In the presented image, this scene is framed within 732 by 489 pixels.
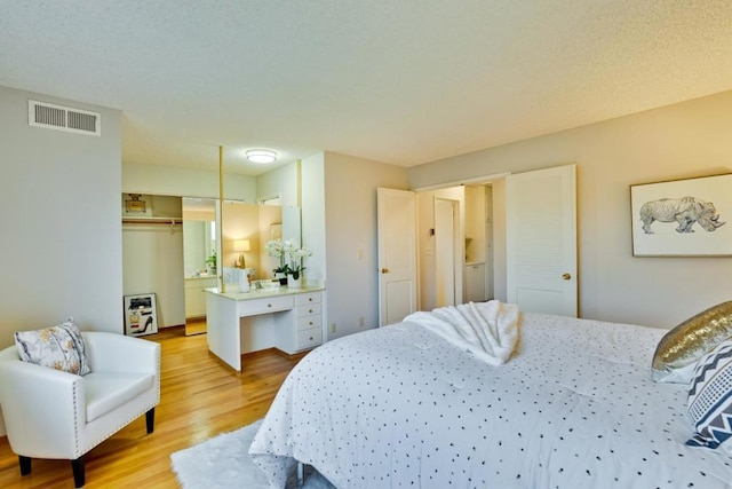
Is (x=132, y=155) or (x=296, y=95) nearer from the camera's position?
(x=296, y=95)

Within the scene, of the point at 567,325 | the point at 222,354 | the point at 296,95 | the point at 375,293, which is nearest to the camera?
the point at 567,325

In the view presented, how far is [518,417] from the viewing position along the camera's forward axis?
1087 millimetres

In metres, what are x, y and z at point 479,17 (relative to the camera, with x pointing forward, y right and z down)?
(1.71, 0.59, -1.17)

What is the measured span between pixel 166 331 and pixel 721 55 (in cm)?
656

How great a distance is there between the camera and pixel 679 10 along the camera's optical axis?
1.67 m

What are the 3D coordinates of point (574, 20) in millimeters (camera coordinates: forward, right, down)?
(1734, 1091, -1171)

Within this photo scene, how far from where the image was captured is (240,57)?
80.7 inches

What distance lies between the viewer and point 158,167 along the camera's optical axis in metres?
4.73

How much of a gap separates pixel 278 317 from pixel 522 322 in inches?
115

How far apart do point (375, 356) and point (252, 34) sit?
184 cm

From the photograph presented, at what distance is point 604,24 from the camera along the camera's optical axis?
5.82 ft

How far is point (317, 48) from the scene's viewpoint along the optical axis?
196 centimetres

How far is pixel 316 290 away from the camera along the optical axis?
13.3 ft

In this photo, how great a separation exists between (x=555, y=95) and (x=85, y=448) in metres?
3.91

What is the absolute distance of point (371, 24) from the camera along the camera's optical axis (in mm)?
1757

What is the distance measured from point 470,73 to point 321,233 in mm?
2510

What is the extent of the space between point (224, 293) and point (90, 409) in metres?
1.94

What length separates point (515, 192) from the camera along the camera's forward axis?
3.75m

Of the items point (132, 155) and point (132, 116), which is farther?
point (132, 155)

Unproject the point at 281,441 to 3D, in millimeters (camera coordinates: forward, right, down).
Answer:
(1698, -430, 1006)

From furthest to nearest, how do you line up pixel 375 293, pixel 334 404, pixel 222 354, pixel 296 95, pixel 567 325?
pixel 375 293
pixel 222 354
pixel 296 95
pixel 567 325
pixel 334 404

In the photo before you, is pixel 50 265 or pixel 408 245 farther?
pixel 408 245
